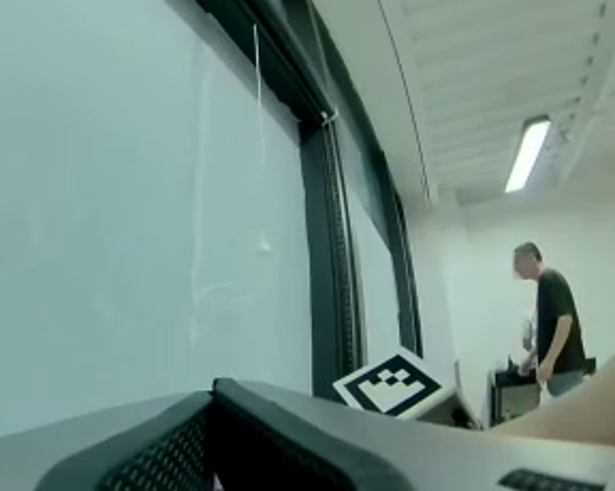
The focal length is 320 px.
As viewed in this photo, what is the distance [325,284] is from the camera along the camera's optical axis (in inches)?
27.63

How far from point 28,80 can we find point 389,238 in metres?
2.445

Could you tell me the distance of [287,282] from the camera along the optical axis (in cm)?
60.8

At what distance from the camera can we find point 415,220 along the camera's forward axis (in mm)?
3359

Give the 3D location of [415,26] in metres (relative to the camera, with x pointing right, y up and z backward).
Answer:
(0.692, 1.244, -1.711)

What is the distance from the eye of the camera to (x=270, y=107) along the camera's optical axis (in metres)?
0.693

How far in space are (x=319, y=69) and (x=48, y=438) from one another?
1071mm

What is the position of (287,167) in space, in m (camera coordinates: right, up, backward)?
(-0.041, 0.173, -0.712)

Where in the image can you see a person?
[556,319]

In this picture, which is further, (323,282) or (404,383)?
(323,282)

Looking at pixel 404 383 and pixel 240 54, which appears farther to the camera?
pixel 240 54

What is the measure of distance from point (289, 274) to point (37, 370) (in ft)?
1.576

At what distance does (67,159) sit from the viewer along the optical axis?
0.741 ft

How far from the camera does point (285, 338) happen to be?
22.22 inches

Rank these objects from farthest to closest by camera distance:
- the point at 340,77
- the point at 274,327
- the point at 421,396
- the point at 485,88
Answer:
the point at 485,88
the point at 340,77
the point at 274,327
the point at 421,396

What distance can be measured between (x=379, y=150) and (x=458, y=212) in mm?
1276

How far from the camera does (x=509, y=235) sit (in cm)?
313.6

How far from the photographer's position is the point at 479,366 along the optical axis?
9.306ft
